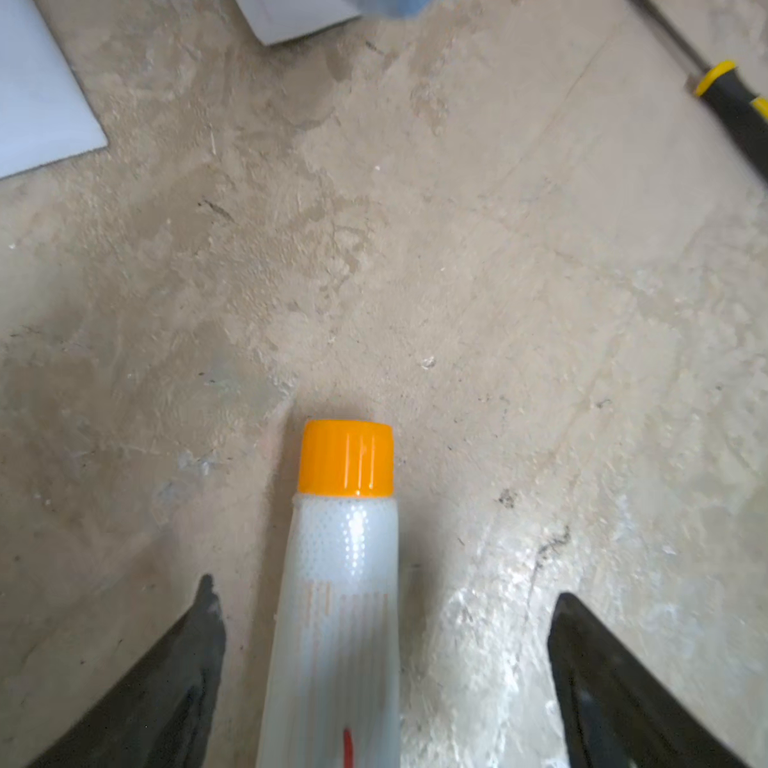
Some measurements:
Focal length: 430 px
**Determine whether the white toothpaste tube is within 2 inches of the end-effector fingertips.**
Yes

